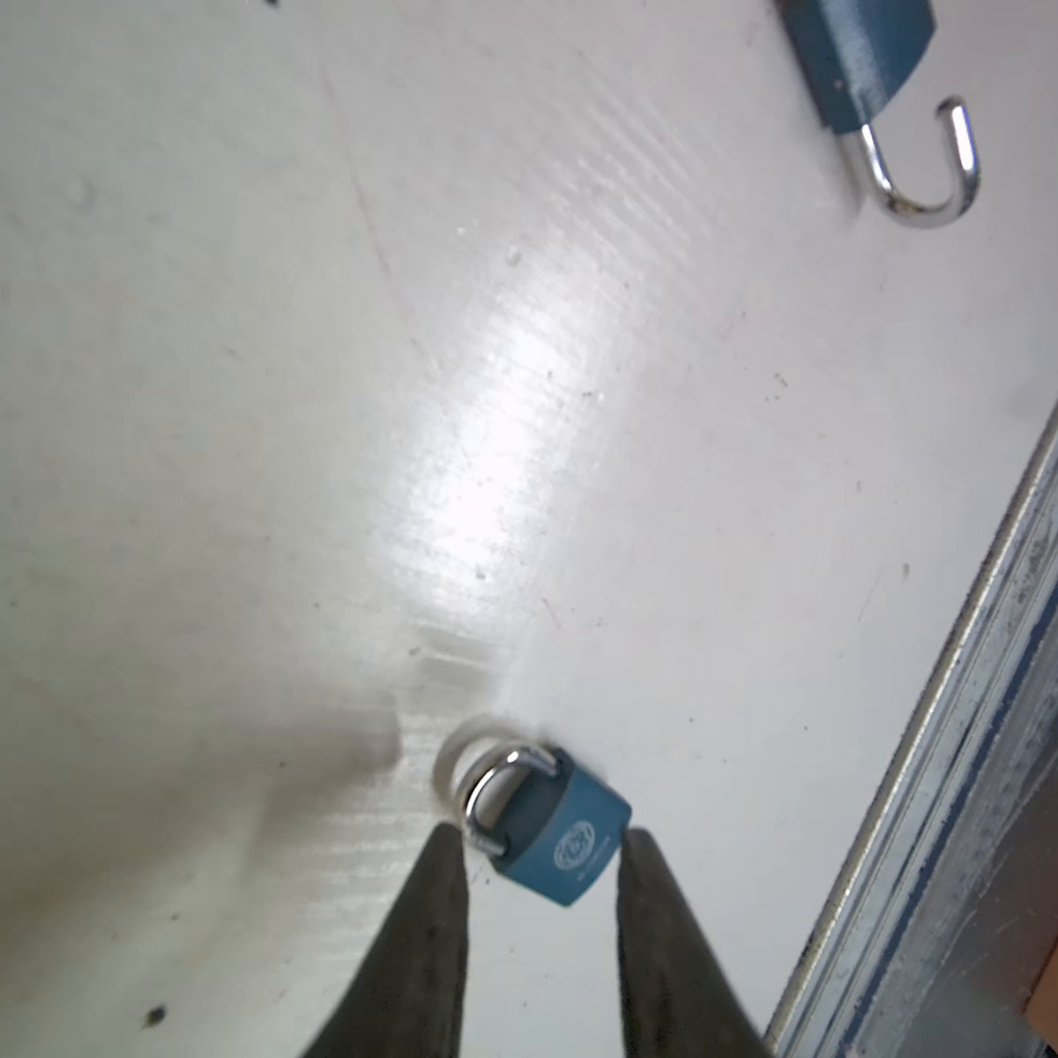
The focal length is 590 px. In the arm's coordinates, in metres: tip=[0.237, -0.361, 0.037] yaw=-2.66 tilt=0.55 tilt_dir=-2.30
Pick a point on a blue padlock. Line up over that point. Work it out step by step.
Blue padlock: at (550, 843)
Where the gripper would land: (479, 779)
Offset right in the picture ≈ 0.011 m
Offset up in the picture ≈ -0.012 m
Picture right, in the arm's axes = (cos(yaw), sin(yaw)) = (cos(-2.66), sin(-2.66)) = (-0.886, -0.463)
Picture up, in the arm's axes = (-sin(yaw), cos(yaw)) = (0.463, -0.886)
Move = offset right × picture right + offset up × picture up = 0.011 × (-0.886, -0.463) + (-0.012) × (0.463, -0.886) = (-0.015, 0.006) m
New position = tip + move = (0.237, -0.361) + (-0.015, 0.006) = (0.222, -0.355) m
Distance to move = √((-0.015)² + 0.006²) = 0.016 m
Lined up before moving (within 0.02 m)? 0.016 < 0.02, so yes
